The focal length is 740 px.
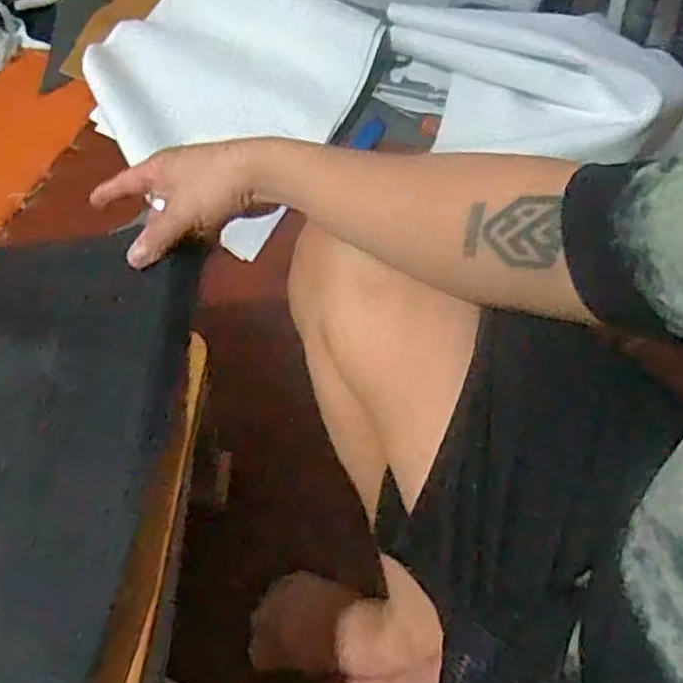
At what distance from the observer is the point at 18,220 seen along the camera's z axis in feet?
2.934

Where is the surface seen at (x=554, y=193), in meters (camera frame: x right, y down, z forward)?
(0.121, -0.088, 0.420)

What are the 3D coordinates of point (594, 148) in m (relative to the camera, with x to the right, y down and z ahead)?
(0.298, -0.235, 0.861)

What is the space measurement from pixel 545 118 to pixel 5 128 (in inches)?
28.31

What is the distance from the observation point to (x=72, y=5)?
101.8 centimetres

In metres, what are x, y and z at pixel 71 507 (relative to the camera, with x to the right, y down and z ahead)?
(-0.182, 0.106, 0.504)

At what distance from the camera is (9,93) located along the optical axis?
95.7 cm

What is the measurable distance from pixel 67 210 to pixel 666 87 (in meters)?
0.746

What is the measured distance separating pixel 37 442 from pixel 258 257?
1.358ft

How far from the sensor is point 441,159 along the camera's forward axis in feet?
1.465

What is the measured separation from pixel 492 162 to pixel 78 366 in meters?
0.331

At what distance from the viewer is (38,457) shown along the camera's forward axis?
0.511m

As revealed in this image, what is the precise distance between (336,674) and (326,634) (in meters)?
0.032

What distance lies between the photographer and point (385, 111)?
95.6cm

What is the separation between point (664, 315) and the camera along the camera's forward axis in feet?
1.241

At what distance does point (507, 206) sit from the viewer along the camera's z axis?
42.7 cm

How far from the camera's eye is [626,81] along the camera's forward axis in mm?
835
